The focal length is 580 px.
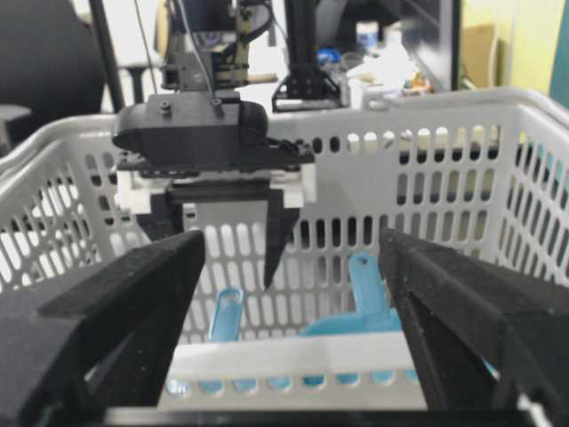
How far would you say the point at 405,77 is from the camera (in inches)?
47.11

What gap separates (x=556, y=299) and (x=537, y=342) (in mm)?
17

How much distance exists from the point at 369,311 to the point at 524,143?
186mm

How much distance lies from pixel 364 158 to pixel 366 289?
0.367ft

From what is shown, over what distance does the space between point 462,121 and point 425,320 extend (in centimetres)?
37.1

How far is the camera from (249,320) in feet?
1.752

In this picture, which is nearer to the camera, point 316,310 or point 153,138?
point 153,138

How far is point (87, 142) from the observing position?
468mm

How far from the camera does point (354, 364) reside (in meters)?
0.226

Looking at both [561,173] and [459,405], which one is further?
[561,173]

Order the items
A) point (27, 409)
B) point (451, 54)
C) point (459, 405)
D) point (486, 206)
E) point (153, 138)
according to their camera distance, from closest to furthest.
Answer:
point (27, 409) < point (459, 405) < point (153, 138) < point (486, 206) < point (451, 54)

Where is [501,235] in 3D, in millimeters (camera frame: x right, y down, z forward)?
(192, 12, 502)

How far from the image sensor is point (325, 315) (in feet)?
1.772

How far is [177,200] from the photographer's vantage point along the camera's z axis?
39.1cm

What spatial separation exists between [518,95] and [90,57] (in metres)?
1.656

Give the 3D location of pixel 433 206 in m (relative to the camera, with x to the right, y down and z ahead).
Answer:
(0.132, -0.013, 0.501)

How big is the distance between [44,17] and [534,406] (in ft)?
6.505

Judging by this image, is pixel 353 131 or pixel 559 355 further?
pixel 353 131

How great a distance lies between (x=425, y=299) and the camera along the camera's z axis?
11.8 centimetres

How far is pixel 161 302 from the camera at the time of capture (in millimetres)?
120

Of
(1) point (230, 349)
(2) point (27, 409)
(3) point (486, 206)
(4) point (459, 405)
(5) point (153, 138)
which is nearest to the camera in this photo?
(2) point (27, 409)

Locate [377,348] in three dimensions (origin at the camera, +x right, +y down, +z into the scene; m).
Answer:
(0.039, 0.051, 0.233)

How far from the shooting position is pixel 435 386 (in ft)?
0.387
